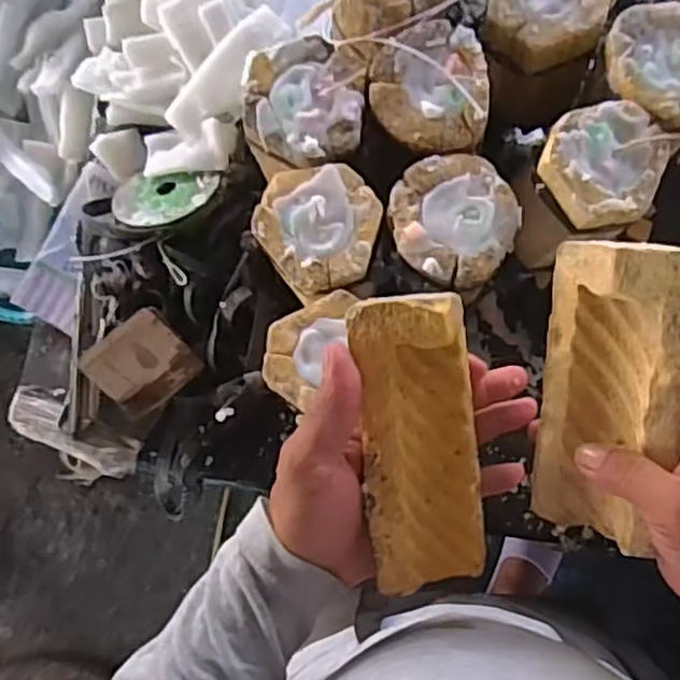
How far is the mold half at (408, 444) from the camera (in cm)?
37.3
